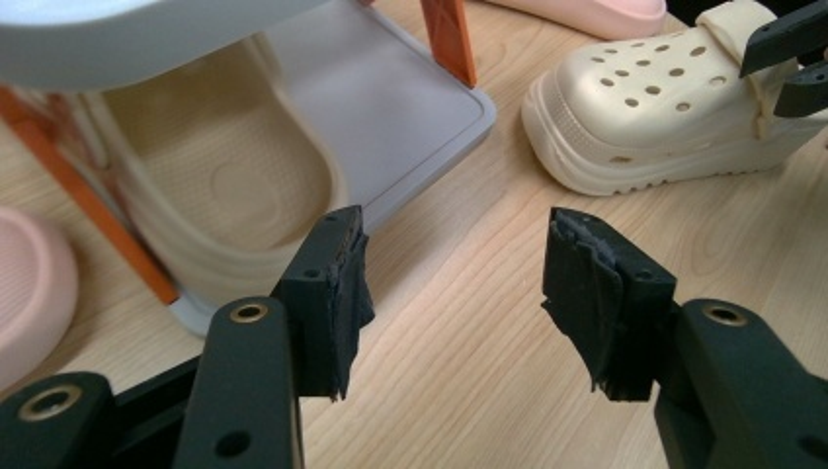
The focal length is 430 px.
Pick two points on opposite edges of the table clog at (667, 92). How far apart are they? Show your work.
Physical size ≈ 10.6 cm
Opposite edges: (650, 38), (693, 176)
Size in pixels = sqrt((693 - 650)^2 + (176 - 38)^2) = 145 px
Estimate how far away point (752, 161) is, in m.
0.332
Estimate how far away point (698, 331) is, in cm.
6.4
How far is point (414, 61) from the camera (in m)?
0.311
